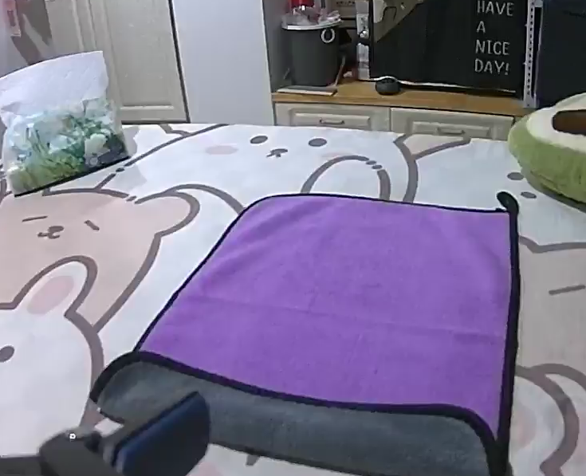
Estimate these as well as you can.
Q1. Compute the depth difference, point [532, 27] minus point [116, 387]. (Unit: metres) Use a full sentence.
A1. From the viewpoint, point [532, 27] is farther than point [116, 387] by approximately 1.52 m.

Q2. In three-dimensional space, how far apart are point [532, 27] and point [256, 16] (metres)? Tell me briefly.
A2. The distance separating point [532, 27] and point [256, 16] is roughly 1.09 m.

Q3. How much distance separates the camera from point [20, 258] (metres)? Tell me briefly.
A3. The camera depth at point [20, 258] is 0.64 m.

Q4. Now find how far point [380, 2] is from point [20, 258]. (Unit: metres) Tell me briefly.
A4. Point [20, 258] and point [380, 2] sit about 1.94 m from each other.

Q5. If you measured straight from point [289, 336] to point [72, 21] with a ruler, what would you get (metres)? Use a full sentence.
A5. Taking depth into account, point [289, 336] and point [72, 21] are 2.67 m apart.

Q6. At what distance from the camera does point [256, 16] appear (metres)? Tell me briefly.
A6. Looking through the camera, point [256, 16] is about 2.30 m away.

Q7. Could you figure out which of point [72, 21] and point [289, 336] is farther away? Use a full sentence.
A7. Comparing point [72, 21] with point [289, 336], the object at greater depth is point [72, 21].

